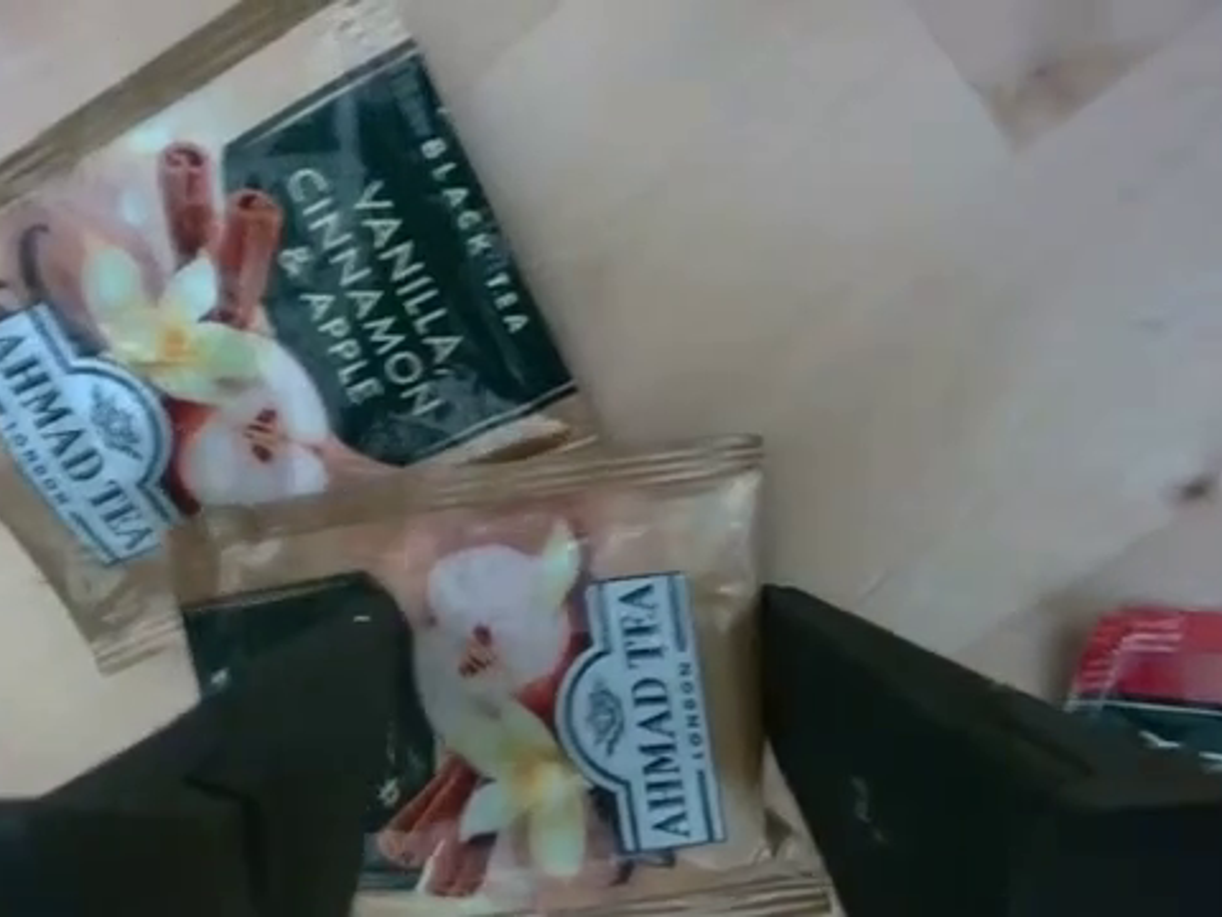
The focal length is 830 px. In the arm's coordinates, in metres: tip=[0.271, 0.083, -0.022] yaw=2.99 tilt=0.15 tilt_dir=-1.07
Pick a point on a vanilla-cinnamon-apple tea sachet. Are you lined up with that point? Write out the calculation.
Vanilla-cinnamon-apple tea sachet: pixel (563, 676)
Spot straight below the gripper: (569, 610)
Error right in the image ~ 0.000 m
Error up in the image ~ 0.002 m
Image right, in the arm's axes = (cos(yaw), sin(yaw)) = (cos(2.99), sin(2.99)) = (-0.989, 0.151)
Image up, in the arm's axes = (-sin(yaw), cos(yaw)) = (-0.151, -0.989)
Move = error right * image right + error up * image up = 0.000 * (-0.989, 0.151) + 0.002 * (-0.151, -0.989) = (0.000, -0.002) m
Target = tip + move = (0.271, 0.083) + (0.000, -0.002) = (0.271, 0.081) m
Length of the move = sqrt(0.000**2 + (-0.002)**2) = 0.002 m
Lined up (within 0.02 m)? 0.002 < 0.02, so yes
